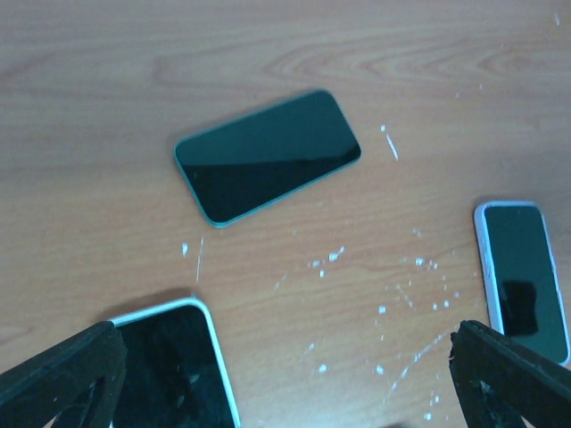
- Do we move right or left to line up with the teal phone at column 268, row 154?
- I'm going with left.
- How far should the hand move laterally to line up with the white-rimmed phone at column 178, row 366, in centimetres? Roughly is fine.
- Roughly 7cm to the left for the white-rimmed phone at column 178, row 366.
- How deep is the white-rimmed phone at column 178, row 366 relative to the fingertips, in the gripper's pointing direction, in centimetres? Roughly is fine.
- Approx. 9cm.
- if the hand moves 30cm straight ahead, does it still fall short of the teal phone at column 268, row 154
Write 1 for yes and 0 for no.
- 0
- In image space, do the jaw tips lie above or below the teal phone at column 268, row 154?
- In the picture, the jaw tips are below the teal phone at column 268, row 154.
